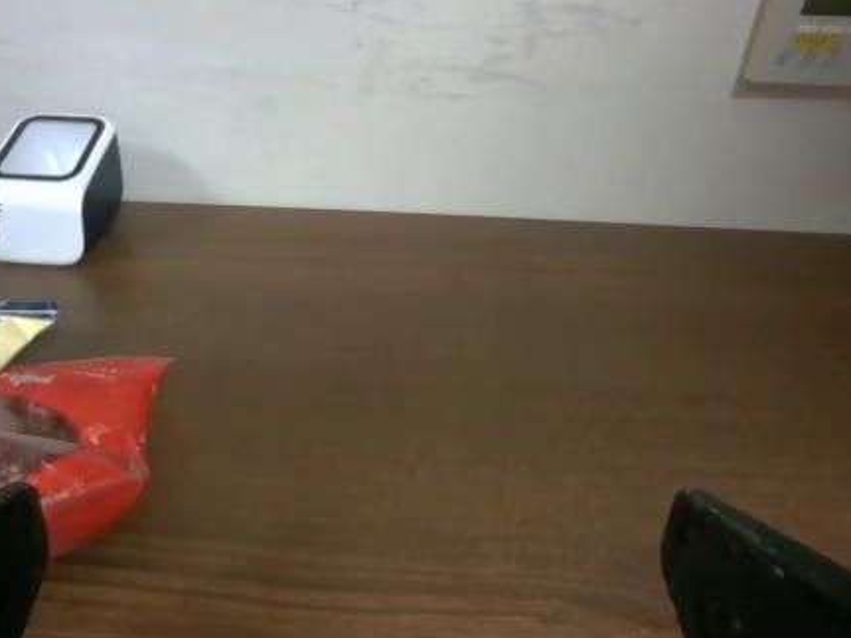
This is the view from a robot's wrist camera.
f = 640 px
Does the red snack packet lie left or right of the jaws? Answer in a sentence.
The side of the gripper that the red snack packet is on is the left.
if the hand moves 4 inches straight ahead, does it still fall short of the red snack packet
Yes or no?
yes
